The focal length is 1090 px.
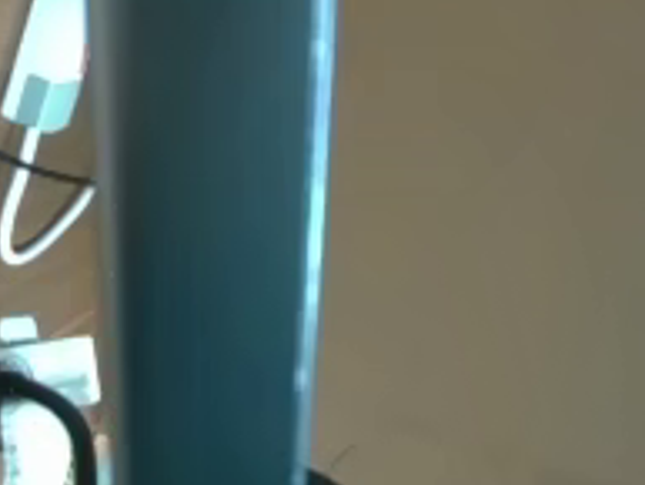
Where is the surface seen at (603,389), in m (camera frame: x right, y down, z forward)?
(0.240, 0.126, 0.969)

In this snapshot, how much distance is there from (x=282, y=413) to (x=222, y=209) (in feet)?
0.04

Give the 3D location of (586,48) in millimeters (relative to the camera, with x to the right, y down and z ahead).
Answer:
(211, -157, 892)

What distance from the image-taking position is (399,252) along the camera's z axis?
0.95m

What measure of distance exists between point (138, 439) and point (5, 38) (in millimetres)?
534

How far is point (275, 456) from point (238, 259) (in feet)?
0.04

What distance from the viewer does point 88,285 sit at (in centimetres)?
84.7

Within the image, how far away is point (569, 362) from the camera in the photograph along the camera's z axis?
964mm

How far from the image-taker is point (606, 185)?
3.018 ft

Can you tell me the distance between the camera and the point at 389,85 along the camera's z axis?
0.91 meters

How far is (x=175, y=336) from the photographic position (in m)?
0.05

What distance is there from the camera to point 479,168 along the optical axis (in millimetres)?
926

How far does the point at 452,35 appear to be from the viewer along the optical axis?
2.946 feet

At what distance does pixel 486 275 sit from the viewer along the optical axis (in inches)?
37.37

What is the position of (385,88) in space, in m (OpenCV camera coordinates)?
(0.051, -0.129, 0.913)
